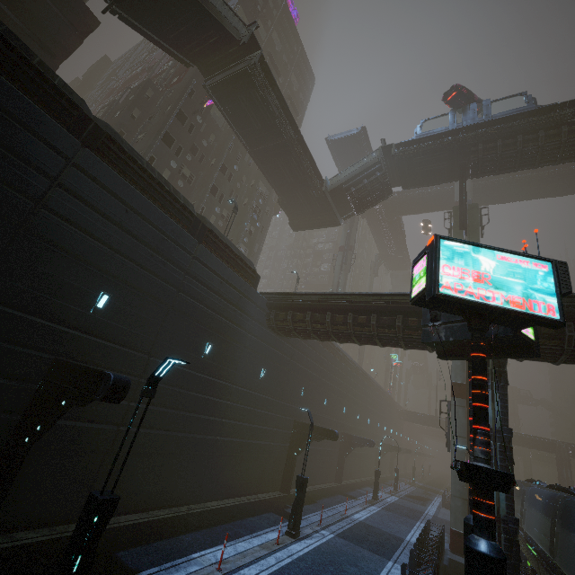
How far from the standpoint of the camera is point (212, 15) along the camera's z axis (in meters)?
17.2

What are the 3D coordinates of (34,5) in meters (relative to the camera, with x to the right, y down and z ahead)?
(-15.45, -17.21, 17.56)

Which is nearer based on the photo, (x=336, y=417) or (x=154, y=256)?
(x=154, y=256)

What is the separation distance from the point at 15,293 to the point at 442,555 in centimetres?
2341

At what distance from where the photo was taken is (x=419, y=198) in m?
46.3

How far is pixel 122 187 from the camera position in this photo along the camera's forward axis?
37.4ft

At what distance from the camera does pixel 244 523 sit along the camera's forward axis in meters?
13.8

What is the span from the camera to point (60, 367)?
29.7 ft

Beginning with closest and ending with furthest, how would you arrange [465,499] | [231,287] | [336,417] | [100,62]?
[231,287], [465,499], [336,417], [100,62]

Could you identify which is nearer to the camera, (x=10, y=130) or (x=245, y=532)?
(x=10, y=130)

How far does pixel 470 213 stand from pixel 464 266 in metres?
25.9

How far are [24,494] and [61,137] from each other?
11530 mm

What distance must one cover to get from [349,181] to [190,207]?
1929 cm

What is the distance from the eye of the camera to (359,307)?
16.4 metres

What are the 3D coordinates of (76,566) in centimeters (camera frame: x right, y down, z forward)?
(-444, 588, 606)

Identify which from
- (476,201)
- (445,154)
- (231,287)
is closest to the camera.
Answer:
(231,287)

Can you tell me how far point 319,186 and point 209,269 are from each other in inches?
716

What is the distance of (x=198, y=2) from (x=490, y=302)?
2162 cm

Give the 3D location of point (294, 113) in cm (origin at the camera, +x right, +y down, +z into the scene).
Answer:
(102, -2630, 4350)

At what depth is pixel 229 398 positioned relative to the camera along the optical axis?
55.1ft

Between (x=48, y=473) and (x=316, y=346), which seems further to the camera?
(x=316, y=346)

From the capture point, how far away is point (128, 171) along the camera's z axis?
12055 mm

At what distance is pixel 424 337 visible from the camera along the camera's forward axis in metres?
9.03
